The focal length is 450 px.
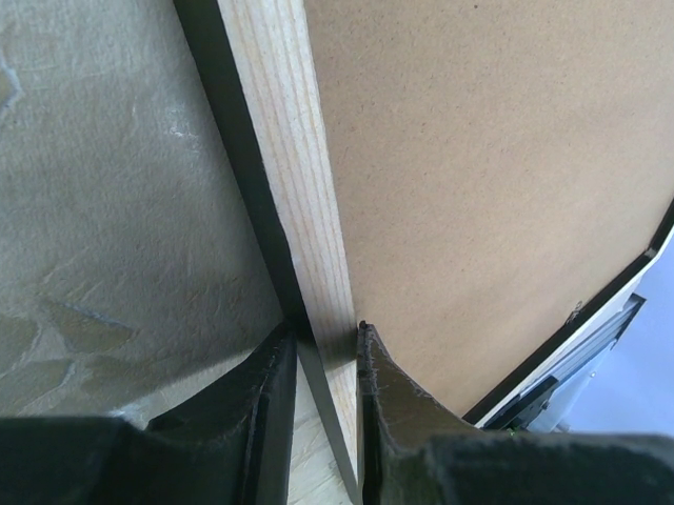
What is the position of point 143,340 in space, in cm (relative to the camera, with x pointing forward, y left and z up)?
(11.7, 4.9, -2.3)

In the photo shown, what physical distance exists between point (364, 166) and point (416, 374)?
0.133 meters

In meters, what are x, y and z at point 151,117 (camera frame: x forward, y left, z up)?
(0.089, 0.036, 0.026)

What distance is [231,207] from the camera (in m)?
0.112

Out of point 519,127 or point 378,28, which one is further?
point 519,127

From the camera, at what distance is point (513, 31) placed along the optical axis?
13.0cm

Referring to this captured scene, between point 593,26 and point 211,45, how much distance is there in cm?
13.8

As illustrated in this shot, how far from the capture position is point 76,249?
93 mm

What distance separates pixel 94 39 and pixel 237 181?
4.0 cm

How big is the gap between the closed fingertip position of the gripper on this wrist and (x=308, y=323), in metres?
0.015

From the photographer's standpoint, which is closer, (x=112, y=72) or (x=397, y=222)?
(x=112, y=72)

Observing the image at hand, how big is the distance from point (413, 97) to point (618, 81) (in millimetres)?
120

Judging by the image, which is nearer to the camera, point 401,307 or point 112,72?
point 112,72

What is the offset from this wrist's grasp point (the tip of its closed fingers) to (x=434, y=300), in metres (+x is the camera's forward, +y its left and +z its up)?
(0.047, -0.045, 0.005)

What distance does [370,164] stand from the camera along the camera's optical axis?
0.128 m

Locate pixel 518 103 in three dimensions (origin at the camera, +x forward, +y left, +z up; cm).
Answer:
(15.3, -6.2, 5.1)

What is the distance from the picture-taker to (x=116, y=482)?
0.032 m

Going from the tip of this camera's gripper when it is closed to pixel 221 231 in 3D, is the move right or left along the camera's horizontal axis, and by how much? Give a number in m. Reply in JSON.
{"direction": "left", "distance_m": 0.025}

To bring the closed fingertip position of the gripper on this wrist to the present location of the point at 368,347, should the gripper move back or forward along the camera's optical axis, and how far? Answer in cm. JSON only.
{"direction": "back", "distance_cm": 3.2}

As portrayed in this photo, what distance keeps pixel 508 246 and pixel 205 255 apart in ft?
0.488

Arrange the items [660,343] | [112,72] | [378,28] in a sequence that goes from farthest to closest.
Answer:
[660,343]
[378,28]
[112,72]

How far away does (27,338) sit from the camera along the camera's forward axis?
0.097m

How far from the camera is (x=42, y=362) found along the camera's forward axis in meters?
0.103

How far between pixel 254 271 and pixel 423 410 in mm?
68

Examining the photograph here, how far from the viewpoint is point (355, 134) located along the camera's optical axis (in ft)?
0.391

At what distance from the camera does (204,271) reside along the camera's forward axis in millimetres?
117

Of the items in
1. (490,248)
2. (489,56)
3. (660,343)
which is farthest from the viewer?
(660,343)
